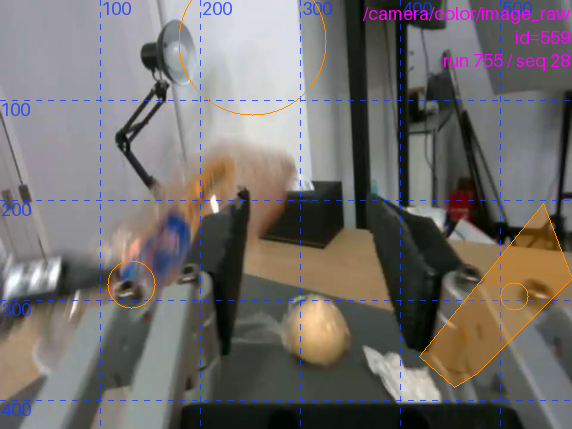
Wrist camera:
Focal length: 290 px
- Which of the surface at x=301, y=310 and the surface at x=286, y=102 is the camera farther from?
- The surface at x=286, y=102.
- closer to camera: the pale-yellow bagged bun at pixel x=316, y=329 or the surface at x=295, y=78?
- The pale-yellow bagged bun at pixel x=316, y=329.
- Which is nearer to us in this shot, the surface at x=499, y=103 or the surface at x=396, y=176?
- The surface at x=396, y=176.
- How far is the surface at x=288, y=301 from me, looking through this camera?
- Around 520 millimeters.
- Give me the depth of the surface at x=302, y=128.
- Around 761 millimeters.
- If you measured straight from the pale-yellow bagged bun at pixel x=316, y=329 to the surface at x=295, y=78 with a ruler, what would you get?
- Around 522 millimeters.
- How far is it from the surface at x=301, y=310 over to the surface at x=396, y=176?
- Around 1122 millimeters.
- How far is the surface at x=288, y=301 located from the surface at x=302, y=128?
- Around 375 millimeters.
